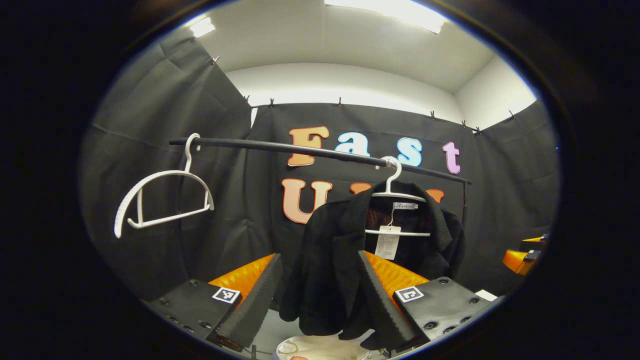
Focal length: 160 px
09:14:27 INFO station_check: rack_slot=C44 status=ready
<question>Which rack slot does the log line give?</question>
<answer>The log line gives rack slot C44.</answer>
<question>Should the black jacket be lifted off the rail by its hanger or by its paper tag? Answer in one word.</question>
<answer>Hanger</answer>
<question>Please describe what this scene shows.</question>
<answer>A black jacket hangs on a white hanger from a dark rail, and an empty white hanger hangs further left. Behind them are black cloth walls with large colourful letters, including the word "Fast". Two orange and black gripper fingers reach in from the bottom of the view.</answer>
<question>Could you figure out which of the black jacket at [345, 250] and the spot at pixel [340, 202] is farther away?</question>
<answer>spot at pixel [340, 202]</answer>
<question>What's the as-the-crow-flies distance from the black rail at [300, 148] to the paper tag at [387, 241]? I need it in mm. Leave out the unit.</question>
<answer>309</answer>
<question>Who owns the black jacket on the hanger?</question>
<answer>I can't tell from the photo who owns the jacket.</answer>
